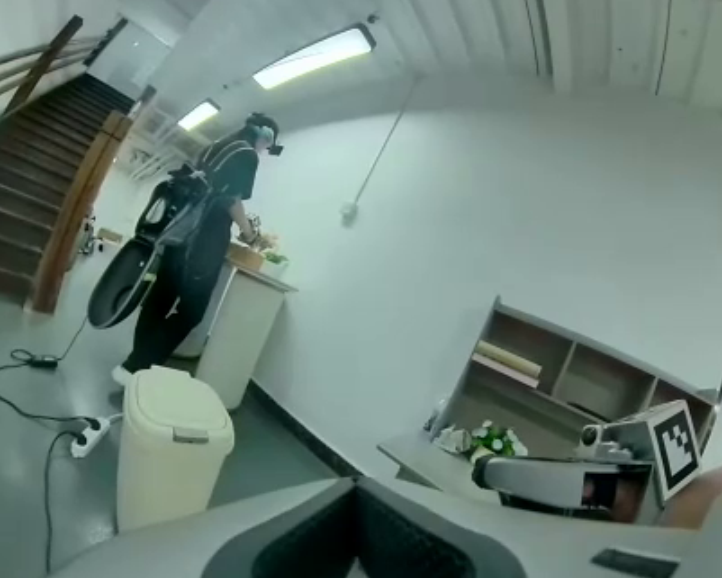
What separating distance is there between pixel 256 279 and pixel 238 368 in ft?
1.582

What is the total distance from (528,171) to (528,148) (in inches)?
6.42

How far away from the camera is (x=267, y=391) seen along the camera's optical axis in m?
1.646

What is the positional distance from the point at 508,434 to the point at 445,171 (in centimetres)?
134.3

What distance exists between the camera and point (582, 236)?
0.985 meters

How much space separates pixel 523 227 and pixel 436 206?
1.512 ft

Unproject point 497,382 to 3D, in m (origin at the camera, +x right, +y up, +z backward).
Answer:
(0.525, -0.342, -0.928)

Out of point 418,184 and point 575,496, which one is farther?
point 418,184

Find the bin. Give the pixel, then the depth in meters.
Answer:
(171, 447), 0.375 meters

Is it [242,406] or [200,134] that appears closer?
[242,406]

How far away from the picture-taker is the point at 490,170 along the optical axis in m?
1.327

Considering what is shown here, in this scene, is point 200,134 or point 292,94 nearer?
point 292,94

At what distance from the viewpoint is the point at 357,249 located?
5.313 feet

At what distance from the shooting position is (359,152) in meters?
1.936

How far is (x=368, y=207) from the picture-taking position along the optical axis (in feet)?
5.540

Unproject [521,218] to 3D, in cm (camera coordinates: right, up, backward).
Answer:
(72.7, 34.1, -115.8)

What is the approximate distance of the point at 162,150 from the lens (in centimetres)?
486.7

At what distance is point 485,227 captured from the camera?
4.068 ft
